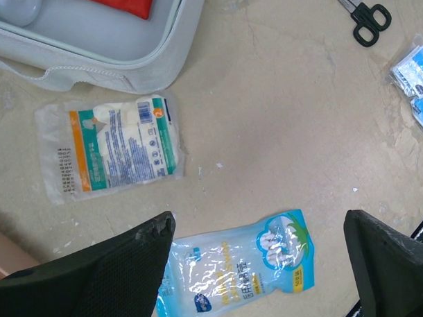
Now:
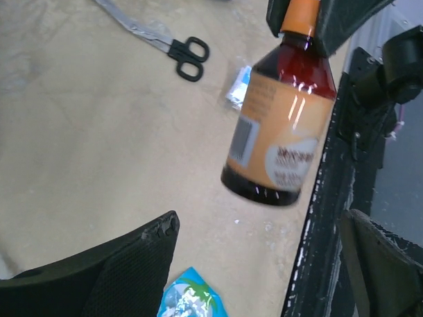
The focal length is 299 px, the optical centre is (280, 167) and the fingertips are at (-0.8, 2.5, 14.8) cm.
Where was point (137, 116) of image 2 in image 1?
[306, 61]
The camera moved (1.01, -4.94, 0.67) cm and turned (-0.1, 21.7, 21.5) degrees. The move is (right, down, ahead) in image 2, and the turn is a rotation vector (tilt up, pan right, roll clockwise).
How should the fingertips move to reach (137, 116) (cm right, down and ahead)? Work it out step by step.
Same point in image 1: (306, 61)
Lens distortion: small
Corrected for the turn = (306, 61) rotated by (0.1, -21.7, -21.5) degrees = (148, 73)
Disparity in y = 73 - 116 = -43 px
Pixels from centre = 73 - 167 = -94 px
Depth = (focal length * move down - pixels from centre * move ahead) / disparity = (299 * (-4.94) - (-94) * 0.67) / (-43) = (-1477.06 - (-62.98)) / (-43) = -1414.08 / (-43) = 32.9 cm
Right of the camera = (x - centre x) * depth / focal length = (137 - 280) * 32.9 / 299 = -15.7 cm
Down from the camera = (y - centre y) * depth / focal length = (116 - 167) * 32.9 / 299 = -5.6 cm
From the fingertips = (right, down, depth) - fingertips = (-15.7, -5.6, 32.9) - (-0.8, 2.5, 14.8) = (-14.9, -8.1, 18.1) cm
Between the fingers? no
